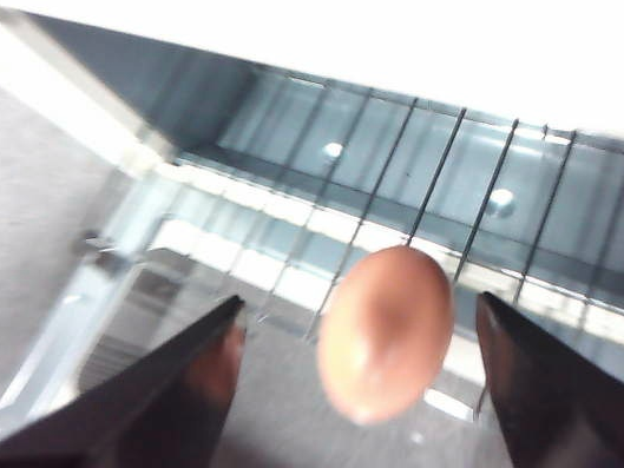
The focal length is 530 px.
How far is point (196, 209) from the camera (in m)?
0.32
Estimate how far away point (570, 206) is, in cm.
25.5
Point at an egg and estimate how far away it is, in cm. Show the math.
Position in the image: (385, 331)
Edge pixels: (325, 309), (443, 361)
Size in pixels = sqrt((443 - 325)^2 + (361 - 309)^2) = 129 px
Physical size ≈ 4.1 cm
Distance from the camera = focal length * physical size / size in pixels = 530 * 4.1 / 129 = 16.8 cm
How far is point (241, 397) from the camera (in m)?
0.28
